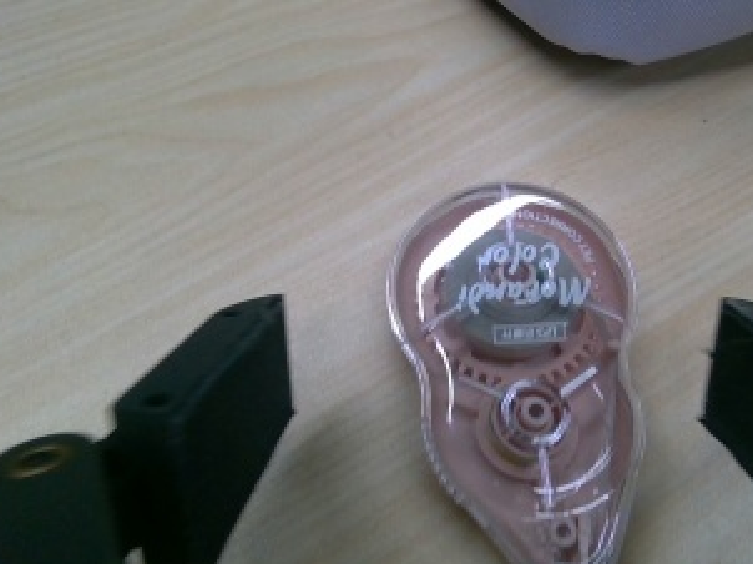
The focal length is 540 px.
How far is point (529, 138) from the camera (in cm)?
14.9
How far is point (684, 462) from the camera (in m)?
0.11
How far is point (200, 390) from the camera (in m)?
0.07
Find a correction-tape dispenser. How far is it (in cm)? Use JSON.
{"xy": [517, 380], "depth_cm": 10.3}
